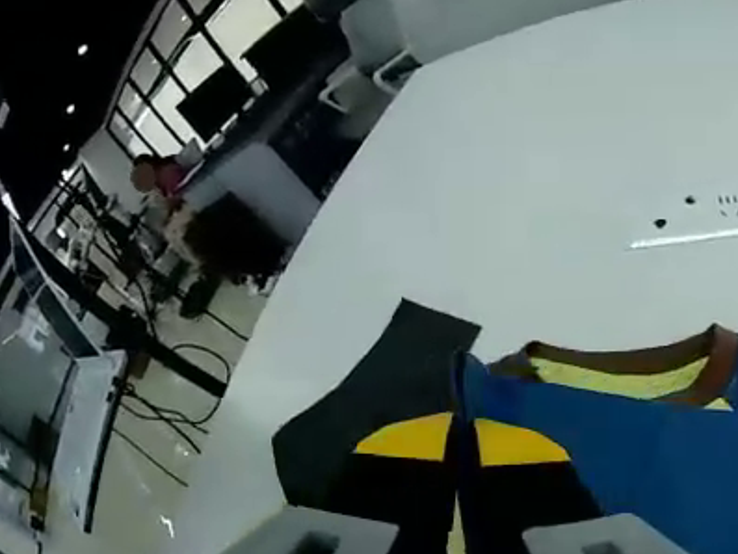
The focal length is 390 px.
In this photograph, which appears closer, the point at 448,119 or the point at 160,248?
the point at 448,119

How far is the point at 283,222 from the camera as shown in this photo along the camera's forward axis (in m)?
2.304

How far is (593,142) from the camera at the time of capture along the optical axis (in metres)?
0.333

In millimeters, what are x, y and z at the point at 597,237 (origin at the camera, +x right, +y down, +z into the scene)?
(179, -30, 271)

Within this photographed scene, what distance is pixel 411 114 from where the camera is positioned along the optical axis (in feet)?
2.188

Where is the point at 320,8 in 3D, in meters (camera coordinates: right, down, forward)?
(-0.374, -1.566, 1.932)

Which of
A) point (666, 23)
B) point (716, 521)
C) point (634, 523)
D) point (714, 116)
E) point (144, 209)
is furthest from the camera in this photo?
point (144, 209)

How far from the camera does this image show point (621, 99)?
342mm

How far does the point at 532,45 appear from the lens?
0.573 meters

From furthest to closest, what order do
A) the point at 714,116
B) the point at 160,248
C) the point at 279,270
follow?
1. the point at 160,248
2. the point at 279,270
3. the point at 714,116

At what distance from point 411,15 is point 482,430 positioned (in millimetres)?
2492

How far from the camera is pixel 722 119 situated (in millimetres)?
234

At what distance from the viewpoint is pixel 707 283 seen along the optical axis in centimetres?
18.7

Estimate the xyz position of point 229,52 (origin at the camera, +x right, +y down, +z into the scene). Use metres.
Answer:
(-1.568, -2.213, 3.400)

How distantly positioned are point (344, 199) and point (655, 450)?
1.752 ft

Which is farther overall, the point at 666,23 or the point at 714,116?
the point at 666,23

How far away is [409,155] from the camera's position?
1.836 feet

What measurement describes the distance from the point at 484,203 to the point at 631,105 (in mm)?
207

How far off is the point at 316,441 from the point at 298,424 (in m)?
0.033

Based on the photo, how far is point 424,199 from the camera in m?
0.461

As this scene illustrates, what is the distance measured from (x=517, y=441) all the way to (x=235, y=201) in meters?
2.419

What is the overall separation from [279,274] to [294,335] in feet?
6.185

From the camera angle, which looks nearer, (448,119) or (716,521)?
(716,521)
